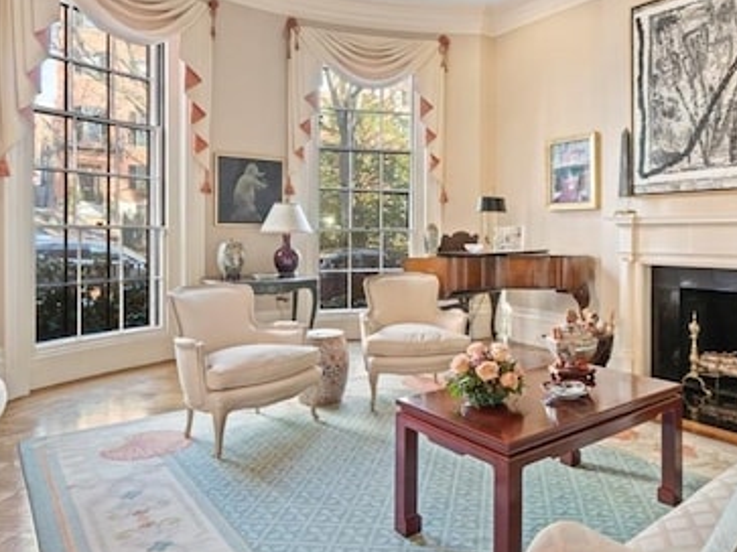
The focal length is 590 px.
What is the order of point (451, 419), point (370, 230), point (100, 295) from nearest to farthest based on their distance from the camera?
point (451, 419), point (100, 295), point (370, 230)

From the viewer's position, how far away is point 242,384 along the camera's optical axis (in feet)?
11.3

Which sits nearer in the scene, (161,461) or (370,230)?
(161,461)

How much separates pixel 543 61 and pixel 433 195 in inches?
70.3

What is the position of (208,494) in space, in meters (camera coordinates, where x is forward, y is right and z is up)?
(2.99, -0.71, -1.01)

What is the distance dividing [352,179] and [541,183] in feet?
6.56

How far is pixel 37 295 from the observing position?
4872 millimetres

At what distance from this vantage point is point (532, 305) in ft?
18.7

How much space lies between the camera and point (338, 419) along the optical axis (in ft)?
13.0

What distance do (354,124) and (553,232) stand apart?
7.90 feet

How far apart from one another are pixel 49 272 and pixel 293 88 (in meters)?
2.59

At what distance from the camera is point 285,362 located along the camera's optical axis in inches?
141

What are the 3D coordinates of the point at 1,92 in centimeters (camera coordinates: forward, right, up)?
(434, -242, 126)

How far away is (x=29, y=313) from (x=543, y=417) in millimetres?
3924

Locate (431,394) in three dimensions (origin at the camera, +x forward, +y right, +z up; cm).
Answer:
(265, 30, -52)

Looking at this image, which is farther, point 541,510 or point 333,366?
point 333,366

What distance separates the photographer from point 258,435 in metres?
3.74

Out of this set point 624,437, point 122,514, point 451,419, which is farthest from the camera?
point 624,437

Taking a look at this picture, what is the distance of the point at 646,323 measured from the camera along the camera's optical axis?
13.6ft

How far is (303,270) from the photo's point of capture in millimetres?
6055

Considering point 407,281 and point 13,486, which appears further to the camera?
point 407,281

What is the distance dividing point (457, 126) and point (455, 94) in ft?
1.14

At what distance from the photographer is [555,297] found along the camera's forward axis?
546cm
